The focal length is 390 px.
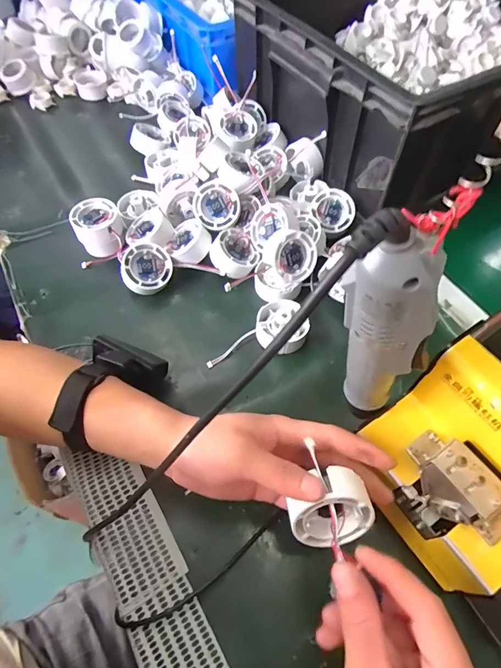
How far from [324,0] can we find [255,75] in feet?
0.555

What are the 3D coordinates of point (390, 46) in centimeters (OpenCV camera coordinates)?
(20.2, -41.3, 56.7)

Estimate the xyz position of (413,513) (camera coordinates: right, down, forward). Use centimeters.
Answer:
(11.5, 12.6, 27.7)

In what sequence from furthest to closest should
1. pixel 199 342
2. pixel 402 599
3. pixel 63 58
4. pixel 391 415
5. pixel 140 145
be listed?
pixel 63 58, pixel 140 145, pixel 199 342, pixel 391 415, pixel 402 599

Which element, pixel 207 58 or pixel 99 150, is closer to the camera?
pixel 207 58

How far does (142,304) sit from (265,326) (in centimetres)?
14.7

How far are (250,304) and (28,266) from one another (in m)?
0.281

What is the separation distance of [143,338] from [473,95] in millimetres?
414

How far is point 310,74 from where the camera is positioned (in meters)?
0.438

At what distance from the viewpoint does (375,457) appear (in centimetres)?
26.1

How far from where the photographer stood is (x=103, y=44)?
2.137 ft

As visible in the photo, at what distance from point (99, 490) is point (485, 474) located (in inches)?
11.56

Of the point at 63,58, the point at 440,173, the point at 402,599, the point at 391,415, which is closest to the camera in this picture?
the point at 402,599

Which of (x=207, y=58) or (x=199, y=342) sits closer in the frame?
(x=199, y=342)

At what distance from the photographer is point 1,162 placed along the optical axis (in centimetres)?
61.9

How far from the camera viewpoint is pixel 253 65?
54.1cm

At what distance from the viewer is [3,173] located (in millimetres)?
614

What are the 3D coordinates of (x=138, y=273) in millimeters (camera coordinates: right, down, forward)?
(-124, -66, 434)

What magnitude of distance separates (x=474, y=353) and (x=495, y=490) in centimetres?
8.6

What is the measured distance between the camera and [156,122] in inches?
24.03

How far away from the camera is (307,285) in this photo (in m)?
0.451

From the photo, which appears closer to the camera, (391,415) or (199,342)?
(391,415)

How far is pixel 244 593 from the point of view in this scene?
0.305 m
